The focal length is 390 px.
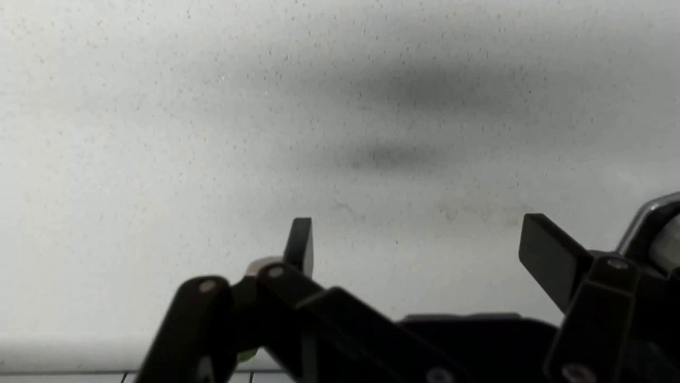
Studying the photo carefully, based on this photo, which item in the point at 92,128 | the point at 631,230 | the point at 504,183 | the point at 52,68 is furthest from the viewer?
the point at 631,230

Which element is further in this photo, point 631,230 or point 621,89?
point 631,230

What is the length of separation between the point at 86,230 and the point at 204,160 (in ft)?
0.625

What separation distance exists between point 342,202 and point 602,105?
33.1 centimetres

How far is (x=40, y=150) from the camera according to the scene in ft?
1.441

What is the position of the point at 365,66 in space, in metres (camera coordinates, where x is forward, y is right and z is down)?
(0.415, 0.023, -0.129)

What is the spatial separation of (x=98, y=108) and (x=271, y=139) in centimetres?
18.7

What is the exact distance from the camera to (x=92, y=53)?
0.392m

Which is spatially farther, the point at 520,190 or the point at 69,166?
the point at 520,190

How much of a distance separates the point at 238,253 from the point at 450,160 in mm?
307

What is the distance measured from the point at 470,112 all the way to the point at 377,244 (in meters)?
0.213

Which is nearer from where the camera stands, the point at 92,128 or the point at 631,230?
the point at 92,128

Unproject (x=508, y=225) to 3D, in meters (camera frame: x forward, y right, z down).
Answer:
(0.538, 0.229, 0.053)

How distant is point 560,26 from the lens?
1.337 ft

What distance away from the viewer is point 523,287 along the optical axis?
23.66 inches

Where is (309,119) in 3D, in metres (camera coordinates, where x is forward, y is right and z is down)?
(0.441, -0.038, -0.077)

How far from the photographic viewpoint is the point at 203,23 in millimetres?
384

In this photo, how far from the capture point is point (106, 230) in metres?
0.499

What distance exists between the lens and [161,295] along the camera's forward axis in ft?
1.841

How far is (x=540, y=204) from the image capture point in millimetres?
524

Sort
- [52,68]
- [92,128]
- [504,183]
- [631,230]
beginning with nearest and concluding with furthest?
[52,68] → [92,128] → [504,183] → [631,230]

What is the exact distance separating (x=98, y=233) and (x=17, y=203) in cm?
9.3

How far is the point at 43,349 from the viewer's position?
1.975ft
